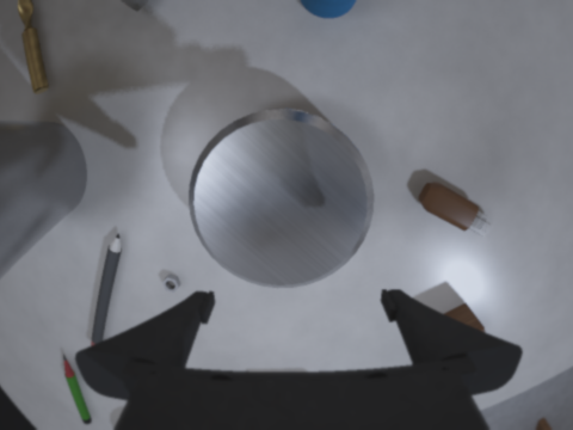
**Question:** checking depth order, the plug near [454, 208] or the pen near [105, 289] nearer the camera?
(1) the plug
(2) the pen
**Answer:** (1) the plug

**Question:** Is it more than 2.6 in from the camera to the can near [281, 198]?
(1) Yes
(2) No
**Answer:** (1) Yes

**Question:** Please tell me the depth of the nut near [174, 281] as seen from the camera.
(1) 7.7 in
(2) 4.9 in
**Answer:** (1) 7.7 in

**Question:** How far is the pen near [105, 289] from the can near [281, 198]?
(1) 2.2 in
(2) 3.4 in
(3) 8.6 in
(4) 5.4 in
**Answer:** (4) 5.4 in

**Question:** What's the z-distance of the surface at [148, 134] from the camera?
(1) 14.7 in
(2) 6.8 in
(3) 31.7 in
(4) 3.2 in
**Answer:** (2) 6.8 in

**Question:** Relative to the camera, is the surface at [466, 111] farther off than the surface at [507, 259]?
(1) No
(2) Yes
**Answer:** (1) No

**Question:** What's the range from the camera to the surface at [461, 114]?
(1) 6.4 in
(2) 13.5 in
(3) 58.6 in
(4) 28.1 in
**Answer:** (1) 6.4 in

